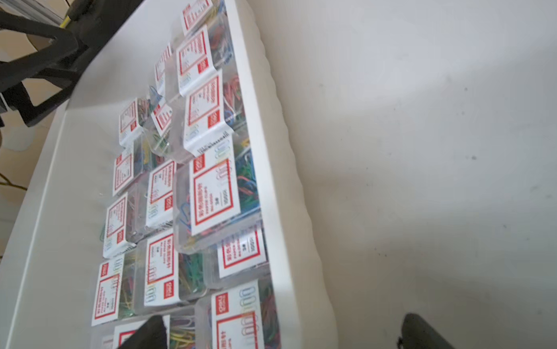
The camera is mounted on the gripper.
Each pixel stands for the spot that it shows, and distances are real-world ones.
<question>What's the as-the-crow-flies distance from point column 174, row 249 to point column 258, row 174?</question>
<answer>4.6 in</answer>
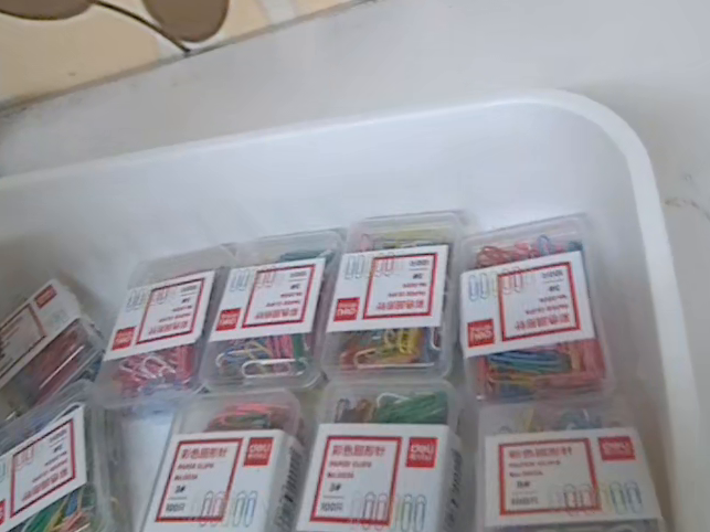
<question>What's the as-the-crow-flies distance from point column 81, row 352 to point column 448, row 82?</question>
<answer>8.9 in</answer>
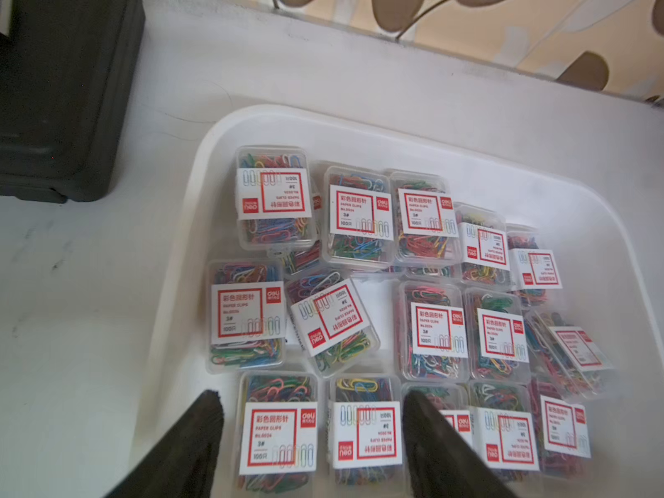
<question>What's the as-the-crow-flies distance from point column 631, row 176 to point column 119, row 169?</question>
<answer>23.9 in</answer>
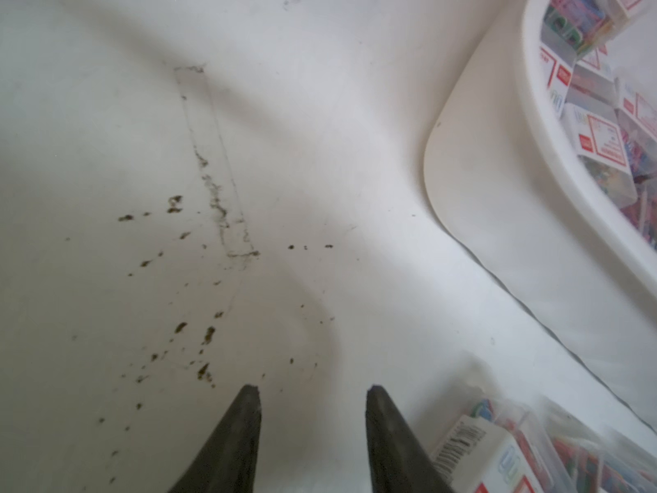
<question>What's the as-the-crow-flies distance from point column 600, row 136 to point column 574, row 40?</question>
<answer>2.3 in</answer>
